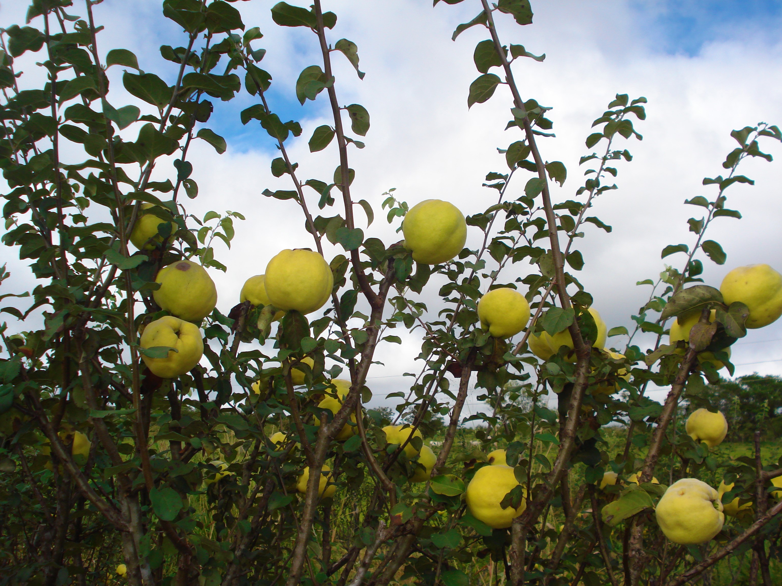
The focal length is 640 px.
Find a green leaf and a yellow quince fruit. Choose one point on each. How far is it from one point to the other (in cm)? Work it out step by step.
Green leaf: pixel (690, 300), depth: about 65.7 cm
Yellow quince fruit: pixel (564, 339), depth: about 71.3 cm
Difference across the image: about 12.2 cm
Depth difference = 71.3 - 65.7 = 5.6 cm
Distance = sqrt(difference across the image^2 + depth difference^2) = sqrt(12.2^2 + 5.6^2) = 13.4 cm
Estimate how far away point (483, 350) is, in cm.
72.2
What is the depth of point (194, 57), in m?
0.699
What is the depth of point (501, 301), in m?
0.714
